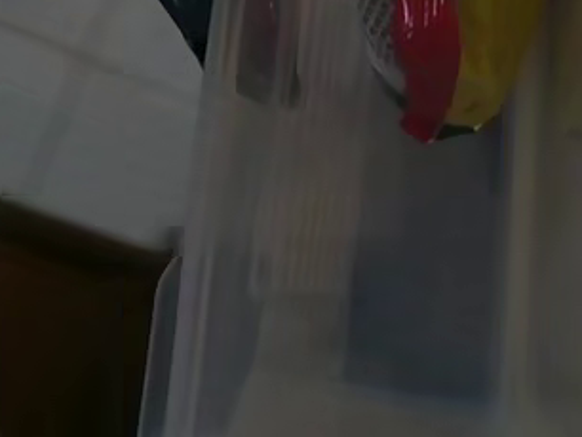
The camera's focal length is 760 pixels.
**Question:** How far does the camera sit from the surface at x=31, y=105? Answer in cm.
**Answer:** 102.3 cm.

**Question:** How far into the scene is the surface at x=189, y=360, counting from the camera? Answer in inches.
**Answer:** 2.9 in.

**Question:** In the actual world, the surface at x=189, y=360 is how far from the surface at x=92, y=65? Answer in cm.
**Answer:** 99.1 cm.

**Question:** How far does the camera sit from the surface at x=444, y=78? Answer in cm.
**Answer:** 7.0 cm.

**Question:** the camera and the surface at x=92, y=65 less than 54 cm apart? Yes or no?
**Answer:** No.

